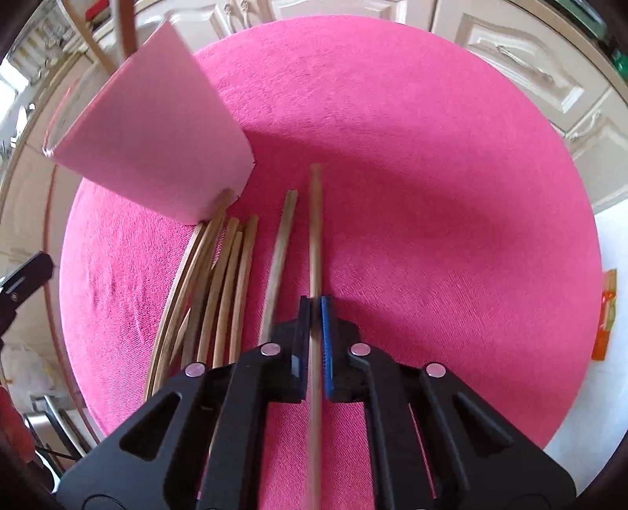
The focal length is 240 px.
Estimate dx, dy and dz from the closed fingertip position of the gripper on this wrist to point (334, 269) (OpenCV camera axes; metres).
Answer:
(0.009, -0.021, 0.002)

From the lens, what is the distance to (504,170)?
12.9 cm

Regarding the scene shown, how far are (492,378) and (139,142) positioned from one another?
0.218 m

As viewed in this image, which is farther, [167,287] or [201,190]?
[167,287]

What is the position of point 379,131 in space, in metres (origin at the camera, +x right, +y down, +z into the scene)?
(0.042, -0.073, 0.145)

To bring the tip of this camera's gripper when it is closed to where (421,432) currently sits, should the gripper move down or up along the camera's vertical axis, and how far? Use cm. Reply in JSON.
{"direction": "down", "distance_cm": 2.4}

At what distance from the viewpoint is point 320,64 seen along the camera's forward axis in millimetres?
167

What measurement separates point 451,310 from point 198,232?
0.513 ft

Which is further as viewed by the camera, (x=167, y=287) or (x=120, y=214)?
(x=120, y=214)

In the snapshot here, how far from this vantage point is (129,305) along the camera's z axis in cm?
14.3

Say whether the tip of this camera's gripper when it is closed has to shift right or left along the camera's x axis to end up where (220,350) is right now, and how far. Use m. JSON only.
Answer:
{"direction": "left", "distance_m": 0.055}

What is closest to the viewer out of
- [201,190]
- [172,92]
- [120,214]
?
[172,92]

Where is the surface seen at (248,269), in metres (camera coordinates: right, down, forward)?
(-0.038, 0.016, 0.132)

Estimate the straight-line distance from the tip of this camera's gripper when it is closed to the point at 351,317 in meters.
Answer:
0.019

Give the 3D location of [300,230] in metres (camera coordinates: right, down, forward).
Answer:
(-0.009, -0.006, 0.138)

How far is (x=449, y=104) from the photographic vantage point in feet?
0.475

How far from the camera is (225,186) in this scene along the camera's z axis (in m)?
0.129

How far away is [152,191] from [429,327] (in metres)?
0.158

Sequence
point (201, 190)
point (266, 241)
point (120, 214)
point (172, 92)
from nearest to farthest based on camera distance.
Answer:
1. point (172, 92)
2. point (201, 190)
3. point (266, 241)
4. point (120, 214)

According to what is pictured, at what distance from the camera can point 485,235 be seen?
0.403 feet

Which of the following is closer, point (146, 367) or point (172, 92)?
point (172, 92)

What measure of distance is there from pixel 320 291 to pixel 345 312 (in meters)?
0.018

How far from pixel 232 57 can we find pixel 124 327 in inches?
10.81

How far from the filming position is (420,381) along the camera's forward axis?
65 mm

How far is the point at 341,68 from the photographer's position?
0.164 metres

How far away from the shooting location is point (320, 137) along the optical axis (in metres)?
0.150
